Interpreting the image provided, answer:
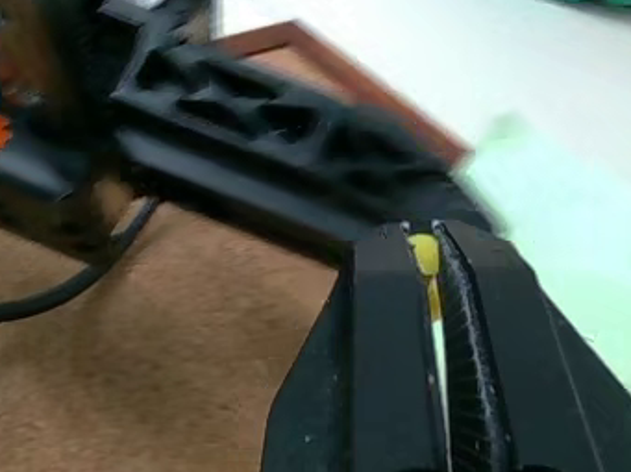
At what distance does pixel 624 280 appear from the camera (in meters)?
0.144

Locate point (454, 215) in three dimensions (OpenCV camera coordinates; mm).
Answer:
(26, -4, 136)

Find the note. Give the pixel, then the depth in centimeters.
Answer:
[578, 245], 14.5 centimeters

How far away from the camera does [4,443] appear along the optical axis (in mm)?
193

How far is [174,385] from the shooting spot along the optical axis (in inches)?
8.31

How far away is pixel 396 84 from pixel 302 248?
0.232m

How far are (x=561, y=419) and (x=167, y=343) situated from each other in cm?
17.2

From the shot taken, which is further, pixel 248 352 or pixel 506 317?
pixel 248 352

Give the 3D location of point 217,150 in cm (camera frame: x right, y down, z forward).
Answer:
(-1.8, -1.6, 13.2)

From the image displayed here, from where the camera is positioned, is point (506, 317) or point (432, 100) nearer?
point (506, 317)

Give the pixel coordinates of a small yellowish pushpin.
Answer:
(420, 252)

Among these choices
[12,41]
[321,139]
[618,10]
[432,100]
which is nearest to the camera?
[12,41]

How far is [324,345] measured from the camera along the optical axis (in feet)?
0.242

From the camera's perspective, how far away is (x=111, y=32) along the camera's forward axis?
5.46 inches

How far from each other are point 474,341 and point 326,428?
0.059 feet

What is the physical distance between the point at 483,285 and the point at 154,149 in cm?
7.6

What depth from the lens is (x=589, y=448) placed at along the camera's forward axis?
6.1 cm

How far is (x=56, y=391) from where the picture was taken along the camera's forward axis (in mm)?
205

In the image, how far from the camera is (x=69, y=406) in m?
0.203
